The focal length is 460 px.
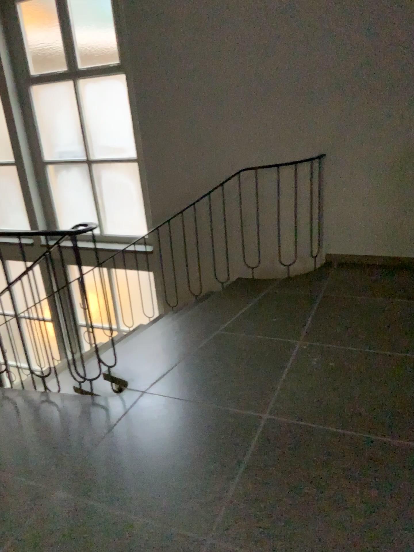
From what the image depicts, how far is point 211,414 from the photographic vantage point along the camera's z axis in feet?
7.30

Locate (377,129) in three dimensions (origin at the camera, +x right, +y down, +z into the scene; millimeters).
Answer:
(1302, -1069, 3496)

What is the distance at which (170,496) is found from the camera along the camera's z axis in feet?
5.80

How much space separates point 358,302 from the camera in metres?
3.23

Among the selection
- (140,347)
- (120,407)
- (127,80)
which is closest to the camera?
(120,407)

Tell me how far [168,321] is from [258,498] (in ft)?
5.89

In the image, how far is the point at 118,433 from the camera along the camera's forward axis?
2.15 meters

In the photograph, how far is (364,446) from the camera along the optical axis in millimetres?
1922

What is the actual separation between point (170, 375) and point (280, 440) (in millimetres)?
800

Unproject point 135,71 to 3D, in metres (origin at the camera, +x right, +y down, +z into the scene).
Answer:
(-0.63, -1.78, 4.12)

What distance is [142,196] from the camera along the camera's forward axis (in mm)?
4570

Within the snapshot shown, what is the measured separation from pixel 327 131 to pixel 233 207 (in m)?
1.05

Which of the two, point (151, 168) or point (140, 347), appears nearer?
point (140, 347)

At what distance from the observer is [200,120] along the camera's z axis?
4043mm

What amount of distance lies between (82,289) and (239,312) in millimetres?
1155

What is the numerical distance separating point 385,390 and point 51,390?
1.84 metres

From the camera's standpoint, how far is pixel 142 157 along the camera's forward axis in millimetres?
4395

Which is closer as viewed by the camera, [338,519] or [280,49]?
[338,519]

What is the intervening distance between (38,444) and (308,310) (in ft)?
6.22

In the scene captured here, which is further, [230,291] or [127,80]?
[127,80]

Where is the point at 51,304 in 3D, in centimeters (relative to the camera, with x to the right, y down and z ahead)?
(-92, 20, 275)

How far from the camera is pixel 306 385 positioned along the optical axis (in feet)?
7.74

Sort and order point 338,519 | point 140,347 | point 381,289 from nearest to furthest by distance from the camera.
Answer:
point 338,519, point 140,347, point 381,289
